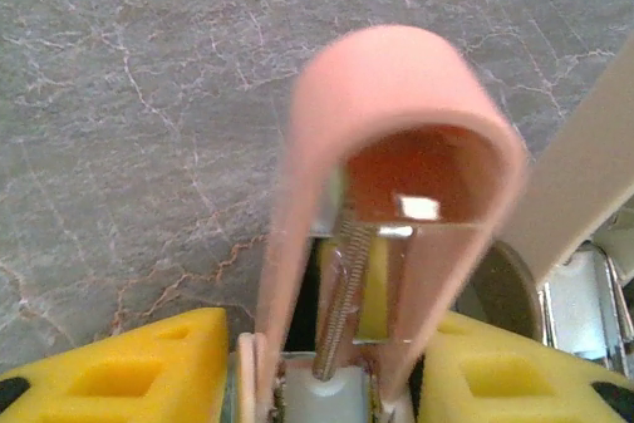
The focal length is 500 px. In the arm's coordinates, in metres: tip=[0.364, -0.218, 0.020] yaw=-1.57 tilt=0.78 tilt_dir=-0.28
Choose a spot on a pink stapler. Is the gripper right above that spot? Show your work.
Pink stapler: pixel (392, 97)
Where the gripper would land: (310, 330)
Offset right in the image: about -0.008 m (measured in the arm's xy plane; from this camera angle, the point appears right of the landing spot)
Offset up in the image: about 0.022 m
Image right, in the arm's axes = (cos(yaw), sin(yaw)) = (cos(-1.57), sin(-1.57)) = (0.001, -1.000)
Image up, in the arm's axes = (-sin(yaw), cos(yaw)) = (1.000, 0.001)
Move = offset right * image right + offset up * image up = -0.008 * (0.001, -1.000) + 0.022 * (1.000, 0.001) = (0.022, 0.008) m
New position = tip + move = (0.364, -0.218) + (0.022, 0.008) = (0.386, -0.210) m
Length of the move = sqrt(0.022^2 + 0.008^2) = 0.023 m
Lined up (within 0.02 m)? 0.023 >= 0.02, so no
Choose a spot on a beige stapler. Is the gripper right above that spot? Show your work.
Beige stapler: pixel (612, 160)
Where the gripper would land: (310, 330)
Offset right in the image: about 0.032 m
Offset up in the image: about 0.023 m
Image right, in the arm's axes = (cos(yaw), sin(yaw)) = (cos(-1.57), sin(-1.57)) = (0.001, -1.000)
Image up, in the arm's axes = (-sin(yaw), cos(yaw)) = (1.000, 0.001)
Move = offset right * image right + offset up * image up = 0.032 * (0.001, -1.000) + 0.023 * (1.000, 0.001) = (0.023, -0.032) m
New position = tip + move = (0.364, -0.218) + (0.023, -0.032) = (0.387, -0.250) m
Length of the move = sqrt(0.023^2 + (-0.032)^2) = 0.039 m
Lined up (within 0.02 m)? 0.039 >= 0.02, so no
